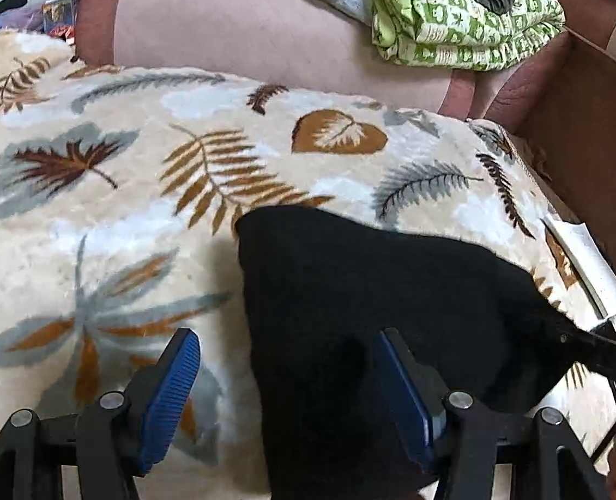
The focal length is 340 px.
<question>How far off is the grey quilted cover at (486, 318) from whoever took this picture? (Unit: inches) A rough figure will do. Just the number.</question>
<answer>grey quilted cover not found</answer>
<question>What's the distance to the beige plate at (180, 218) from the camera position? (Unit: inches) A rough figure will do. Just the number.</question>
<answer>no beige plate in this image</answer>
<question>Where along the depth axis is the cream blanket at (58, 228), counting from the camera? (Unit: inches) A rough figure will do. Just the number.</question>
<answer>8</answer>
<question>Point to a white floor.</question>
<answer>white floor not visible</answer>
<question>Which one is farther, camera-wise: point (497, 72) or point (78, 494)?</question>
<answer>point (497, 72)</answer>
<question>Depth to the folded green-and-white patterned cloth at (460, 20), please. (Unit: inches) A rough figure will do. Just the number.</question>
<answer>16</answer>
